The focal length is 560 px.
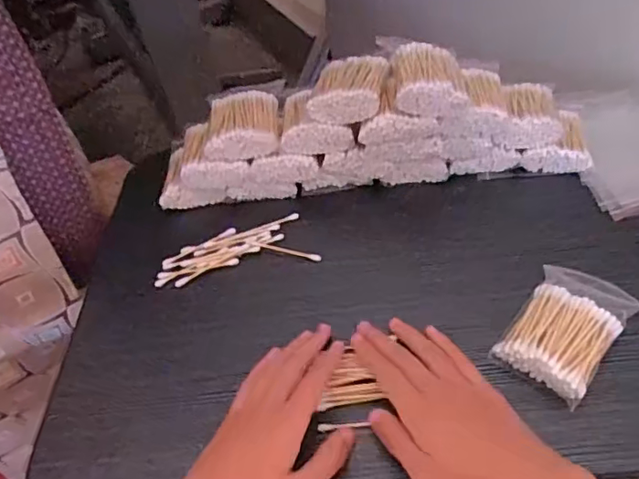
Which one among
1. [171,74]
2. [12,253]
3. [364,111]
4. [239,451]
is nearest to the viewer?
[239,451]

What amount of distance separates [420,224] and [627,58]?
15.67 inches

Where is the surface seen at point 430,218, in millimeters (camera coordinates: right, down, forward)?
(109, -20, 544)

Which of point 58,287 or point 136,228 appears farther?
point 58,287

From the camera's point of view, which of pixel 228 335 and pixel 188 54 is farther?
pixel 188 54

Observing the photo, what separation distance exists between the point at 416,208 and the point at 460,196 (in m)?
0.04

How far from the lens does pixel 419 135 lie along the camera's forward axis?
0.48 meters

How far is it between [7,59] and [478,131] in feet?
1.27

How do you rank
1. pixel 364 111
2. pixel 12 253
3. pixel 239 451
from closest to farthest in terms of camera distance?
pixel 239 451, pixel 364 111, pixel 12 253

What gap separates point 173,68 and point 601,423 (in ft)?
3.17

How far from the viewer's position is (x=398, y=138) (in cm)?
48.5

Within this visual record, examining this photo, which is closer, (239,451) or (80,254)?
(239,451)

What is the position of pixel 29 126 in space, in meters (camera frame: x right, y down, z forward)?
(-0.244, -0.096, 0.492)

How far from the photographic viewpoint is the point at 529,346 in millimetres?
381

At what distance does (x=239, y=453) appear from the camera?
0.35 meters

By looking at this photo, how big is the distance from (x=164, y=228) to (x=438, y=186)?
10.32 inches

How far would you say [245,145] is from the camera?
19.90 inches

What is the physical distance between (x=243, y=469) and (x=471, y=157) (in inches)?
13.04

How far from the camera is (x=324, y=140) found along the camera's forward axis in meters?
0.50

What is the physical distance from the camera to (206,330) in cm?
50.7

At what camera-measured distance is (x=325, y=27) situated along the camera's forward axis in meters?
1.28

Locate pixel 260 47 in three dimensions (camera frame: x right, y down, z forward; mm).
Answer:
(-181, -592, 1736)

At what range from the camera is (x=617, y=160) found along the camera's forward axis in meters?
0.51
